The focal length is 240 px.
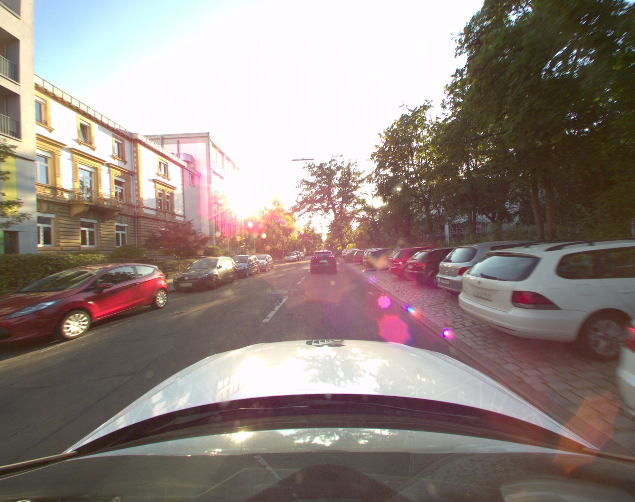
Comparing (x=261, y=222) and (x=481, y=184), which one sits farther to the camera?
(x=261, y=222)

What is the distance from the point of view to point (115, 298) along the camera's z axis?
5.75 meters

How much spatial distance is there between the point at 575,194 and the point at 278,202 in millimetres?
37512

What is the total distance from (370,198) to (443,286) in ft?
60.0

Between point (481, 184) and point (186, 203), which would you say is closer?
point (481, 184)

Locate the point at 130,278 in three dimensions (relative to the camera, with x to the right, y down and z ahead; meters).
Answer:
(-5.12, 0.75, 6.35)

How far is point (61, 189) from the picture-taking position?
15.4m

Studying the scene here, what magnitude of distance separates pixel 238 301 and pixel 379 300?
4240mm

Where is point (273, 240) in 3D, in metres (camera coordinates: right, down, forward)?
(-8.41, -1.56, 41.09)

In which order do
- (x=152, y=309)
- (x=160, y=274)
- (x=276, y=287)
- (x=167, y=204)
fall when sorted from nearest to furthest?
1. (x=152, y=309)
2. (x=160, y=274)
3. (x=276, y=287)
4. (x=167, y=204)

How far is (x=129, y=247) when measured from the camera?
56.8 ft

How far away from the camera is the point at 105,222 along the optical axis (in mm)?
18477

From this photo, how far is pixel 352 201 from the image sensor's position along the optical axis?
42409mm

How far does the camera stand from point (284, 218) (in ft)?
153

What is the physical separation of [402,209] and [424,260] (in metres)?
15.7

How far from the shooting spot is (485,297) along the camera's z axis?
147 inches

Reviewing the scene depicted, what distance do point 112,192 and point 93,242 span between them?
4.21 metres

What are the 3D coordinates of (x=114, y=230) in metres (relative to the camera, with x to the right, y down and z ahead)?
(-16.85, -1.50, 19.26)

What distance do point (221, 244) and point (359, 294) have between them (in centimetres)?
3078

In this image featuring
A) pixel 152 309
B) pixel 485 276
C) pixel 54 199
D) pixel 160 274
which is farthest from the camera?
pixel 54 199

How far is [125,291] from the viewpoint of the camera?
237 inches

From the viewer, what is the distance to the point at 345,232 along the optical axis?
146 feet
